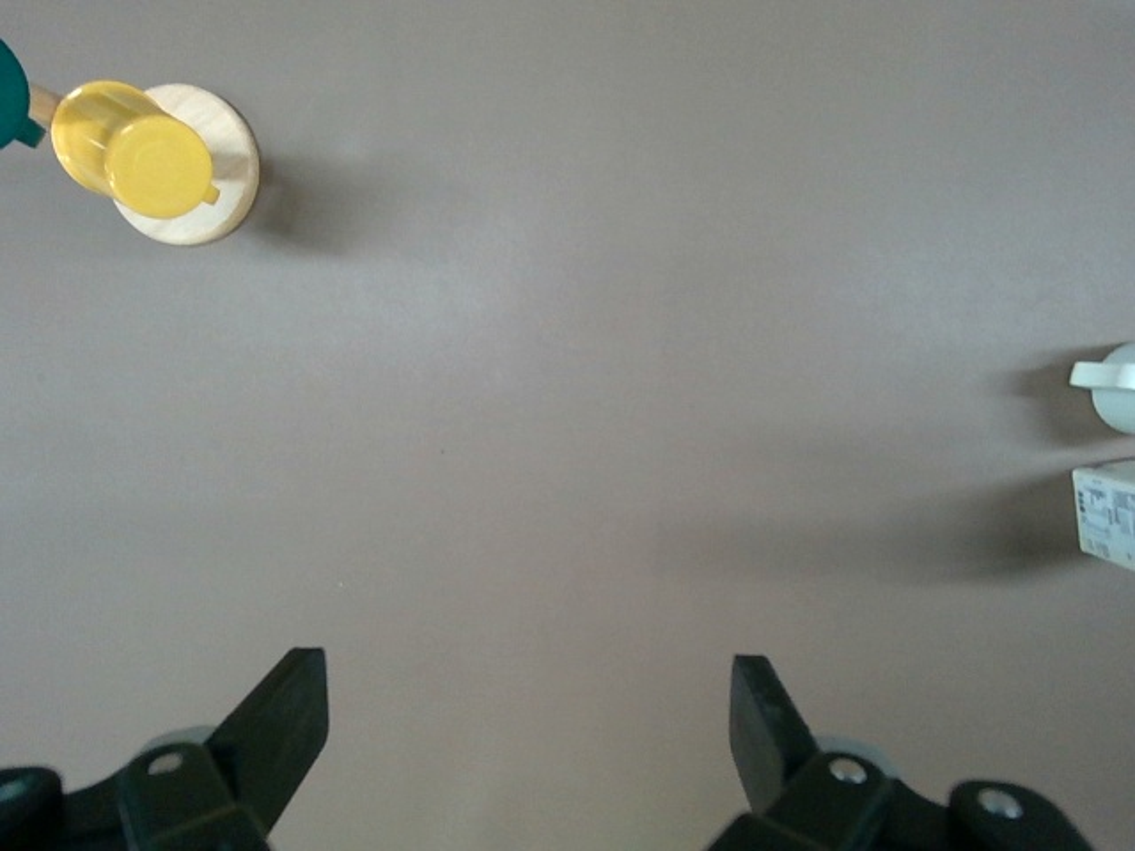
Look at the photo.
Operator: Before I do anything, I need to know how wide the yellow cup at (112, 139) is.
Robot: 6.2 cm
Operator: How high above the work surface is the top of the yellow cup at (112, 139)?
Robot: 16.9 cm
